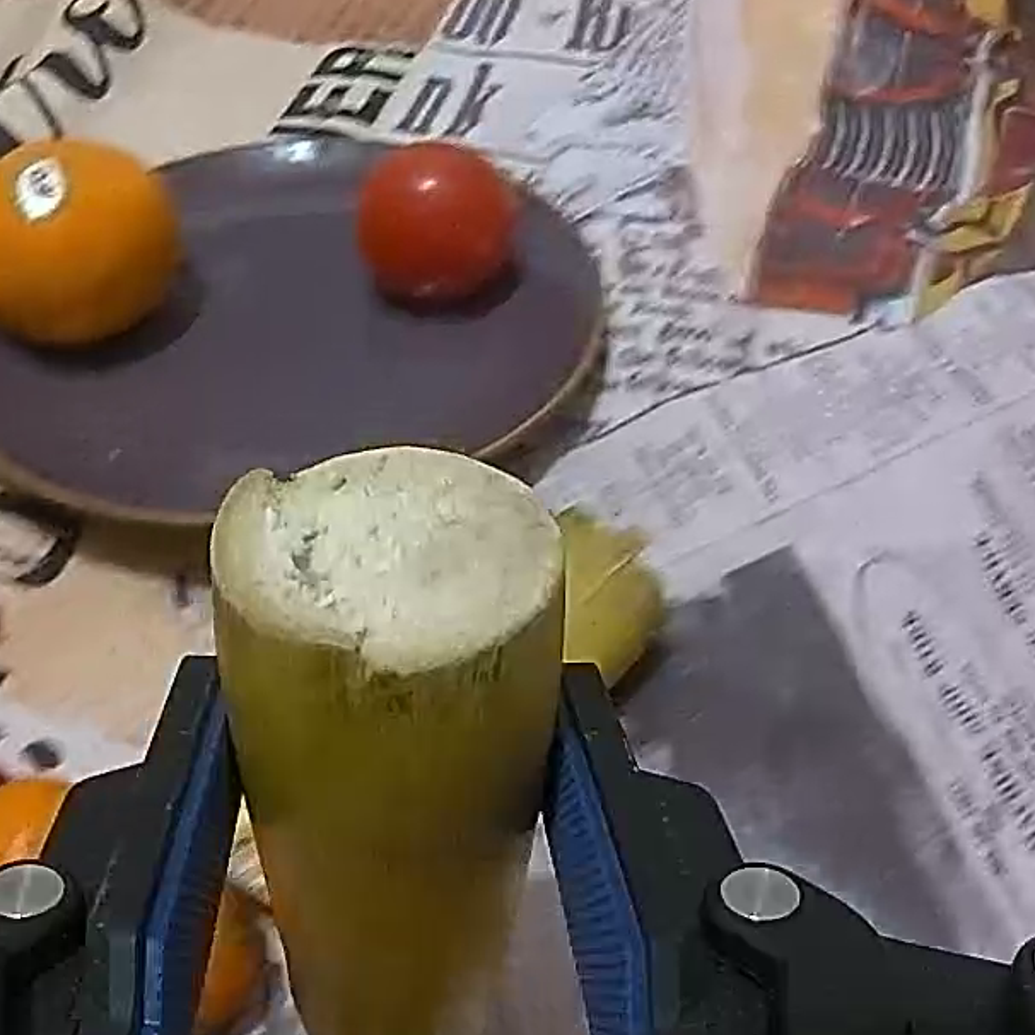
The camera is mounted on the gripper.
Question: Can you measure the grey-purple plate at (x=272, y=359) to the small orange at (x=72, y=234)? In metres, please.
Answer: 0.069 m

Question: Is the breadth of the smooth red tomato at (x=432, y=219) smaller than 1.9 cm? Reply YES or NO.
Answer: NO

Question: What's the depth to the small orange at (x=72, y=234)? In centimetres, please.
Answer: 28.1 cm

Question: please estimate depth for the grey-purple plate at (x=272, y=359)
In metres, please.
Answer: 0.309 m

